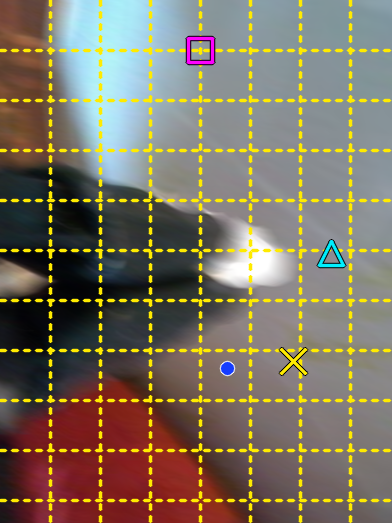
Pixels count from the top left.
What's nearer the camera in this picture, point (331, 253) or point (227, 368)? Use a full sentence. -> When point (331, 253) and point (227, 368) are compared by distance to the camera, the closer is point (331, 253).
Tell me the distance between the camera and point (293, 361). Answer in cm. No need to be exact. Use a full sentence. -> From the viewpoint of this photo, point (293, 361) is 21 cm away.
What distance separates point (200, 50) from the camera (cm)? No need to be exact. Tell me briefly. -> The depth of point (200, 50) is 25 cm.
